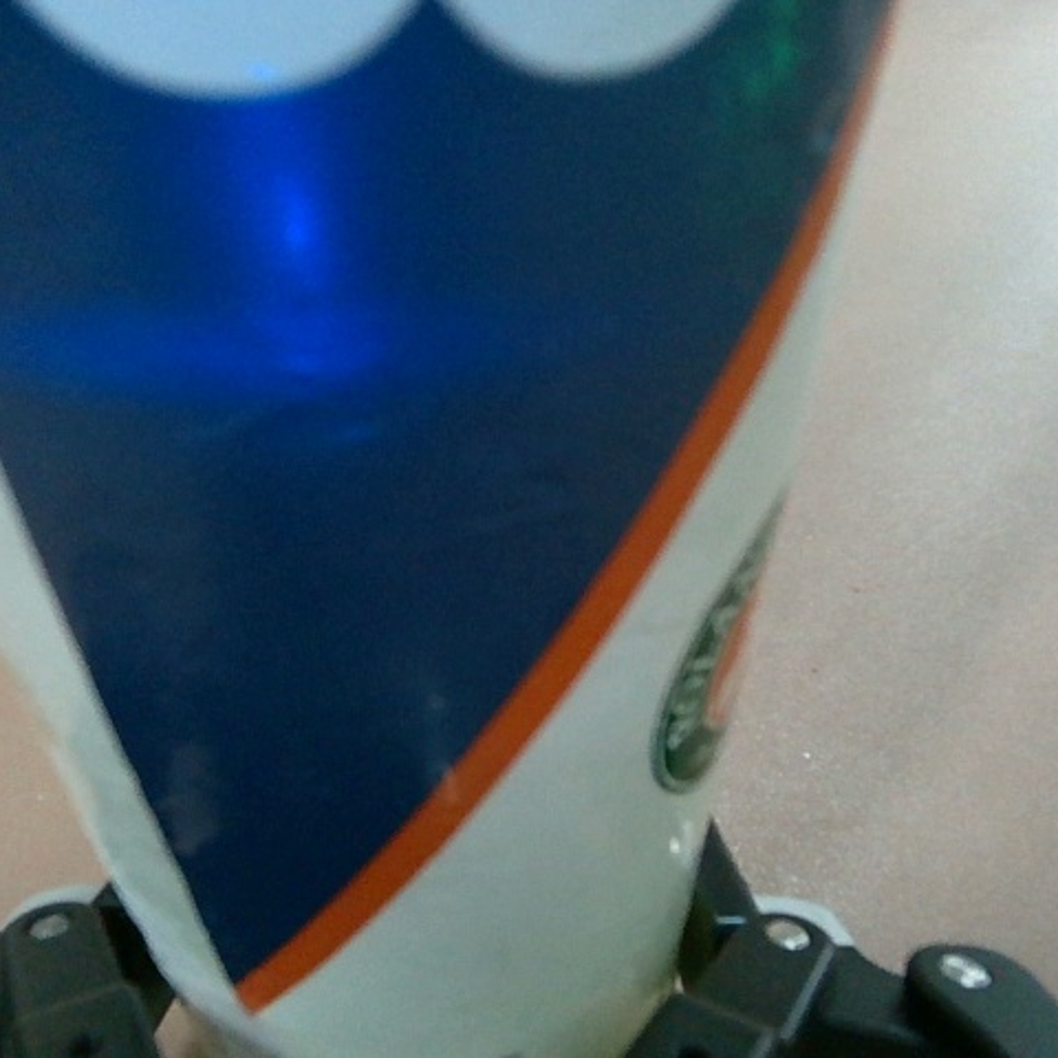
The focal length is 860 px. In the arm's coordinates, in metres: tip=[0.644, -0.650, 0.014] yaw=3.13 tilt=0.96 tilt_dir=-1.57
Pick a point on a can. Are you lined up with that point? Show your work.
Can: pixel (406, 554)
Spot straight below the gripper: (451, 897)
Error right in the image ≈ 0.004 m
Error up in the image ≈ -0.019 m, ignoring height (the point only appears above the landing spot because of the viewpoint)
Image right, in the arm's axes = (cos(yaw), sin(yaw)) = (cos(3.13), sin(3.13)) = (-1.000, 0.012)
Image up, in the arm's axes = (-sin(yaw), cos(yaw)) = (-0.012, -1.000)
Move = error right * image right + error up * image up = 0.004 * (-1.000, 0.012) + (-0.019) * (-0.012, -1.000) = (-0.004, 0.019) m
Target = tip + move = (0.644, -0.650) + (-0.004, 0.019) = (0.640, -0.631) m
Length of the move = sqrt((-0.004)^2 + 0.019^2) = 0.019 m
Lined up (within 0.02 m)? 0.019 < 0.02, so yes
